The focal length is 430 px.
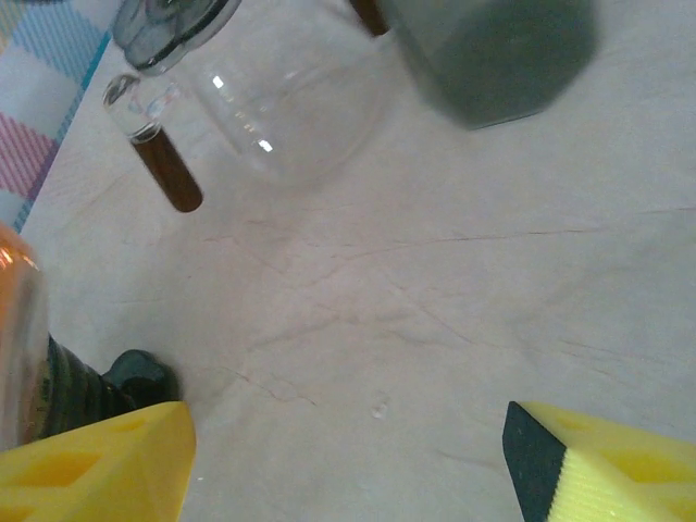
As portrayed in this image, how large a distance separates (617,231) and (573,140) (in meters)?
0.05

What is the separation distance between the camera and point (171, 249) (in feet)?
1.10

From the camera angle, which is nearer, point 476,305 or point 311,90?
point 476,305

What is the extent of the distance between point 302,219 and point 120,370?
170mm

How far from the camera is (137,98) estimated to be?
21.5 centimetres

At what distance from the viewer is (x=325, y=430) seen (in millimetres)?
216

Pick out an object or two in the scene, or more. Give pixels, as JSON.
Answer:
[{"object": "glass carafe", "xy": [272, 109]}]

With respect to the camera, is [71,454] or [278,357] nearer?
[71,454]

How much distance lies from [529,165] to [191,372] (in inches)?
9.25

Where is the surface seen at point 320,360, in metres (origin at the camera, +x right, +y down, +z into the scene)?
(-0.012, 0.053, 0.231)

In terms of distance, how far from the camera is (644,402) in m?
0.15

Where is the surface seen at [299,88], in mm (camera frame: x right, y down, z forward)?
(-32, -128, 314)

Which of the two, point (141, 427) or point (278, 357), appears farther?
point (278, 357)

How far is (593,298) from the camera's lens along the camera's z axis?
0.17m

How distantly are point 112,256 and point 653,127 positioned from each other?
1.295ft

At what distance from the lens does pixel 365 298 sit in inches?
8.97

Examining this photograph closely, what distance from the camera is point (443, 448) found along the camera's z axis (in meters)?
0.18

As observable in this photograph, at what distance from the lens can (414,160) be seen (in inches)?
9.44
